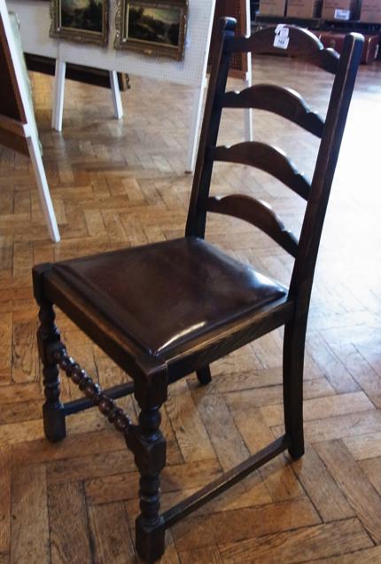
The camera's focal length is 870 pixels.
Input: From the camera, how far is the chair leg foot located at (150,540), in centimetres?
Output: 165
Input: Could you check if the chair backrest located at (271,154) is closer to the camera than 80 cm? True or false?
Output: false
Input: I need the actual distance from the chair back post located at (326,171) to the chair backrest located at (271,154), not the on-screen one. [centimetres]
Output: 16
Input: Determine whether the chair back post located at (326,171) or the spot at (17,371) is closer to the camera.
Output: chair back post located at (326,171)
Input: The brown leather seat cushion located at (168,289) is how far from the camera, in centimetres?
Output: 167
Input: What distance is the spot at (75,270) from the camera at, in centimetres?
Output: 172
Input: Depth estimate for the spot at (353,470), please. [centimetres]
Output: 191
